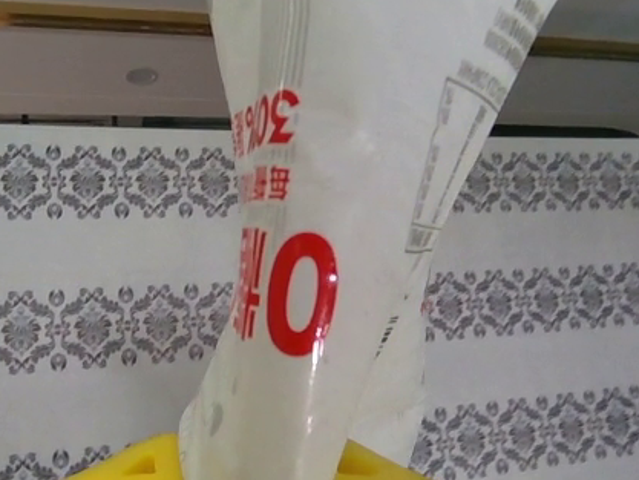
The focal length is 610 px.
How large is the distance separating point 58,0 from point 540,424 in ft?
6.709

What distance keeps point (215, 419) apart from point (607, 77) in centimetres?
351.8

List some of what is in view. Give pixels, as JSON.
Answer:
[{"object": "crushed clear bottle", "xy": [337, 170]}]

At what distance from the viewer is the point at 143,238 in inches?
21.29

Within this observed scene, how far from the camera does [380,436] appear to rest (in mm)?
114

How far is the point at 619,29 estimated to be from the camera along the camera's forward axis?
2.828 m

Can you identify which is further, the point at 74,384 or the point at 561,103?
the point at 561,103

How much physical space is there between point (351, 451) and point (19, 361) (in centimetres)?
47.4

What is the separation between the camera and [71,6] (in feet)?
6.731

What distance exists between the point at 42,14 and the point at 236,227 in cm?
188.2

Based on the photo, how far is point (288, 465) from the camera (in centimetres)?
6.2

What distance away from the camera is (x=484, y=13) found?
0.072 metres

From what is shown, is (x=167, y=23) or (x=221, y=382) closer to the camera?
(x=221, y=382)

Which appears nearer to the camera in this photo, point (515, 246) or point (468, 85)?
point (468, 85)

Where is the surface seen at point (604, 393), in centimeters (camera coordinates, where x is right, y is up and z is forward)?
(30.2, -16.4, 67.9)

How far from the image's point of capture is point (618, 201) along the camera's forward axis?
751 millimetres

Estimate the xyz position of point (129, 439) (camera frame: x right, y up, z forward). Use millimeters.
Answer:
(-161, -170, 494)

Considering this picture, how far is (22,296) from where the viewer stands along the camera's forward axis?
19.23 inches
